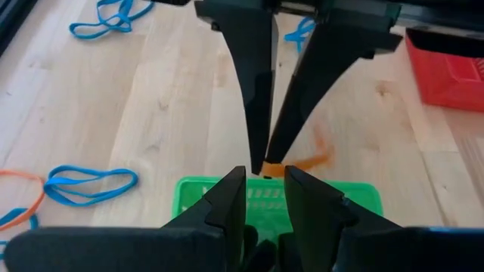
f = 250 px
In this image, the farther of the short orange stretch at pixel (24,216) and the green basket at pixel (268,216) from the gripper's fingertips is the short orange stretch.
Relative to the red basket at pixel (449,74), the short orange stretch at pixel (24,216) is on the left in the image.
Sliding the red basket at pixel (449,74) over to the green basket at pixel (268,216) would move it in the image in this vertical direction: down.
